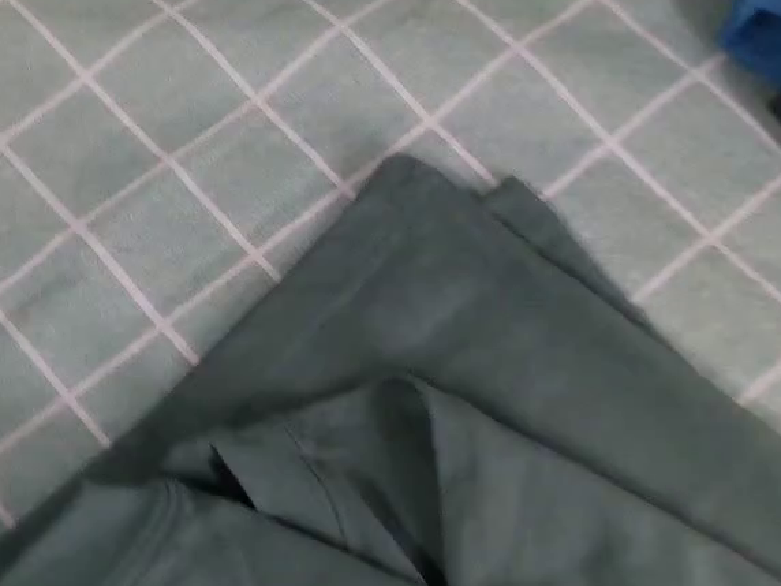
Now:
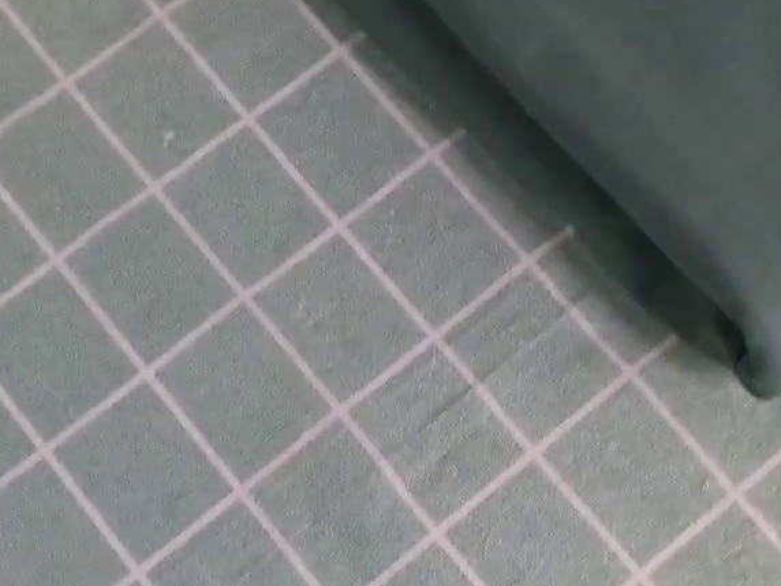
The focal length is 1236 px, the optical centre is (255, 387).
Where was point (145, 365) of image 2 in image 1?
out of view
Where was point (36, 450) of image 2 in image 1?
out of view
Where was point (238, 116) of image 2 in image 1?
out of view
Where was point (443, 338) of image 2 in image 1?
out of view
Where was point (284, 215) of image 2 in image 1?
out of view
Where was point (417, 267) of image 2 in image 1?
out of view
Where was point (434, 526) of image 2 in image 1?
out of view
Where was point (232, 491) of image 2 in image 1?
out of view
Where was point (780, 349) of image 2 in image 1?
out of view
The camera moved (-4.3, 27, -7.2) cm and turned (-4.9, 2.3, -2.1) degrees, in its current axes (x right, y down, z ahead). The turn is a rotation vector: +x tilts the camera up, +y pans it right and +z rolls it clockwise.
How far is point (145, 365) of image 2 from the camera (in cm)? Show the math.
In image 1: out of view, so can't triangulate
Depth ≈ 39.3 cm
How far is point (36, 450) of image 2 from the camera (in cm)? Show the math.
In image 1: out of view, so can't triangulate
Depth ≈ 38.5 cm
